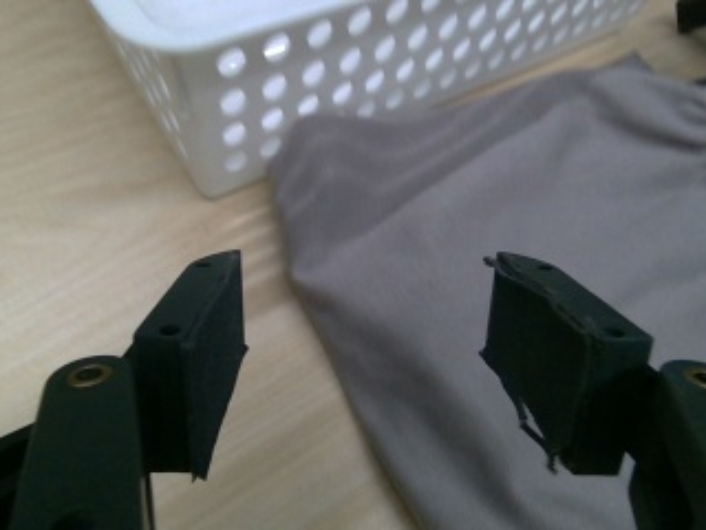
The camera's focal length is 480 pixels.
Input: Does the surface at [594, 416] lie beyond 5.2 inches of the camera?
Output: No.
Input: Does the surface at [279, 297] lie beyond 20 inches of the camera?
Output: No.
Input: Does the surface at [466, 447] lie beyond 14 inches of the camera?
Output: No.
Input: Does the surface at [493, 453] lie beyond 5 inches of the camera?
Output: Yes.
